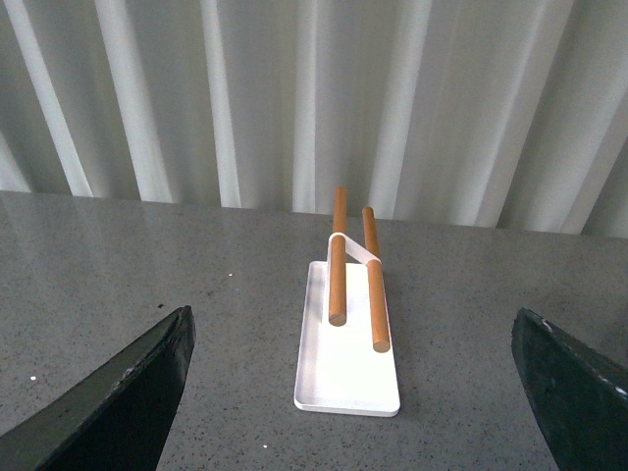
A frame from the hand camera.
For this image, determine the depth of point column 26, row 85.
(A) 67.8 centimeters (B) 39.3 centimeters
(A)
Does the camera see point column 547, row 340 at a greater distance than point column 2, row 224?
(A) Yes (B) No
(B)
Distance of point column 313, row 122 from the lens?
(A) 63.8 centimeters (B) 13.4 centimeters (C) 6.2 centimeters (D) 29.3 centimeters
(A)
How far is point column 514, row 316 from where the picture was taken?
(A) 96.4 centimeters (B) 52.1 centimeters (C) 28.1 centimeters (D) 15.2 centimeters
(B)
Give me the depth of point column 130, row 56.
(A) 59.6 centimeters (B) 29.6 centimeters
(A)
Straight-line distance, point column 547, row 340 to point column 26, row 85?
(A) 39.7 centimeters (B) 86.2 centimeters (C) 18.3 centimeters
(B)
Guess how far point column 243, row 66 is from the lens.
(A) 60.5 centimeters (B) 115.3 centimeters
(A)
